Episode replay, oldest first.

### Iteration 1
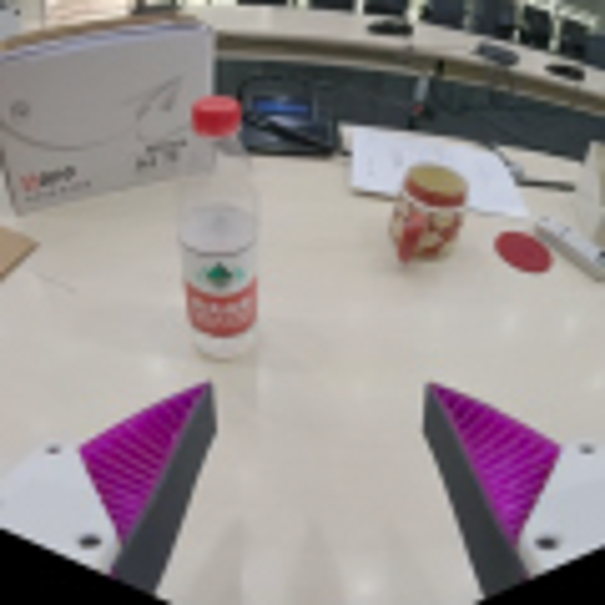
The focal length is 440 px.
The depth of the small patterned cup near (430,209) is 479 mm.
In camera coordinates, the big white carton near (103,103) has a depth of 479 mm.

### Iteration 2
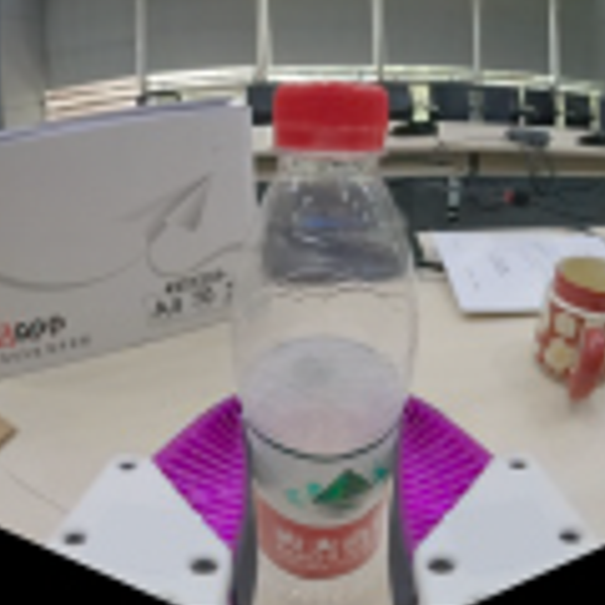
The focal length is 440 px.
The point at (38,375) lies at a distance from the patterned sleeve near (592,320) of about 488 mm.

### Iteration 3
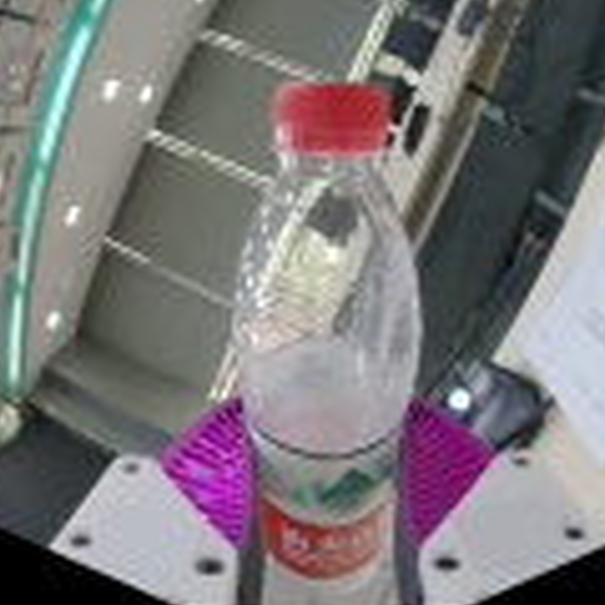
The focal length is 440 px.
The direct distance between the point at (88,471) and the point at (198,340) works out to 2138 mm.
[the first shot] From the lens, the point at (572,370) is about 404 mm away.
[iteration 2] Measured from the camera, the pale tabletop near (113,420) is 323 mm away.
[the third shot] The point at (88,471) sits 4204 mm from the camera.
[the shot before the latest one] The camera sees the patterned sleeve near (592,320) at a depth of 291 mm.
